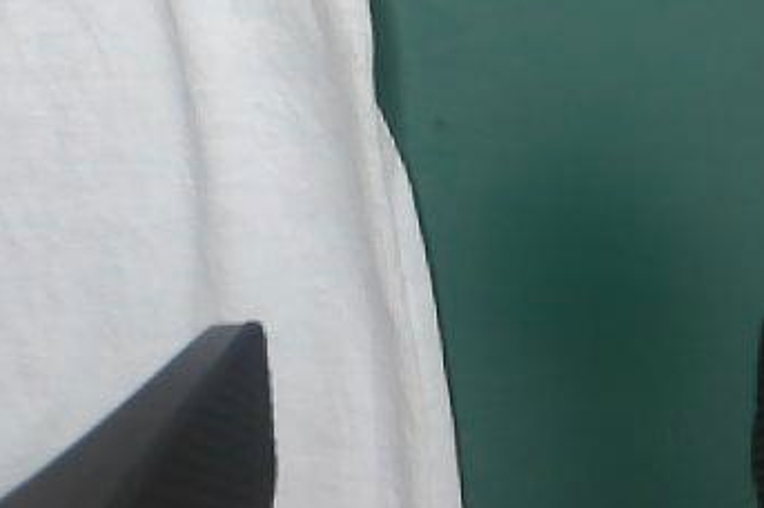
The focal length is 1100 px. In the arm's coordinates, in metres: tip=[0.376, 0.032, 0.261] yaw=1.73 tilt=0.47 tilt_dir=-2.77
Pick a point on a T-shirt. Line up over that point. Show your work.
T-shirt: at (83, 137)
Going straight down, the gripper lands at: (562, 290)
Gap right in the image ≈ -0.134 m
Gap up in the image ≈ 0.040 m
Image right, in the arm's axes = (cos(yaw), sin(yaw)) = (cos(1.73), sin(1.73)) = (-0.159, 0.987)
Image up, in the arm's axes = (-sin(yaw), cos(yaw)) = (-0.987, -0.159)
Move = gap right * image right + gap up * image up = -0.134 * (-0.159, 0.987) + 0.040 * (-0.987, -0.159) = (-0.018, -0.139) m
Goal = tip + move = (0.376, 0.032) + (-0.018, -0.139) = (0.358, -0.107) m
Length of the move = sqrt((-0.018)^2 + (-0.139)^2) = 0.140 m
Lined up before moving (within 0.02 m)? 0.140 >= 0.02, so no
